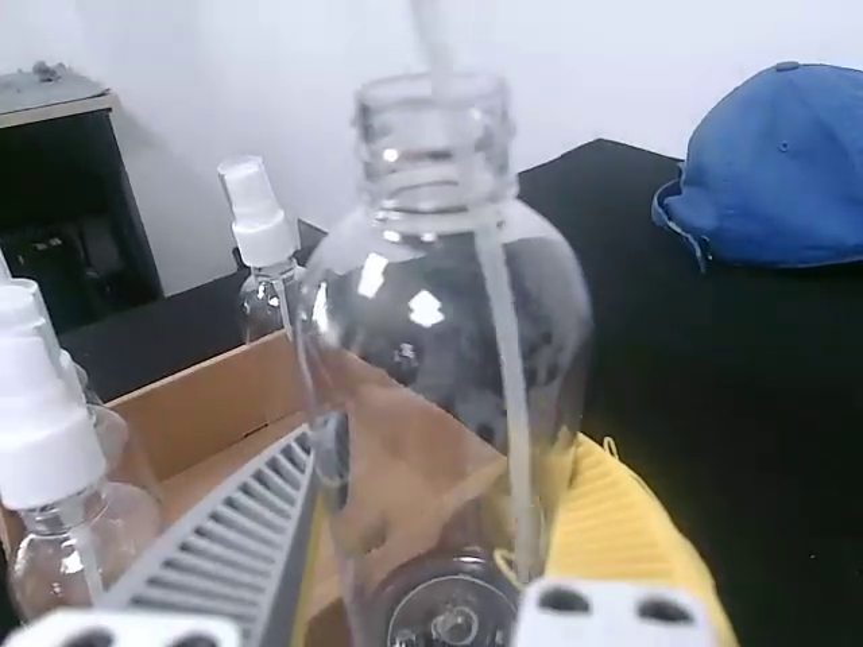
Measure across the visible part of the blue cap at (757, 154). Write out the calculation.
True size ≈ 15.1 cm
Edges: (757, 73), (757, 264)
Apparent size = 264 - 73 = 191 px
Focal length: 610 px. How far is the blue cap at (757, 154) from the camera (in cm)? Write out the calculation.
Distance from the camera = focal length · true size / apparent size = 610 · 15.1 / 191 = 48.2 cm
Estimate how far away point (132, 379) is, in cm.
40.6
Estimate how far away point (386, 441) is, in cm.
9.3
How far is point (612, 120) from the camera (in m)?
0.77
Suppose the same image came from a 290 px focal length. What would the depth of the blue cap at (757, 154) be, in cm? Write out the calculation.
Distance from the camera = focal length · true size / apparent size = 290 · 15.1 / 191 = 22.9 cm
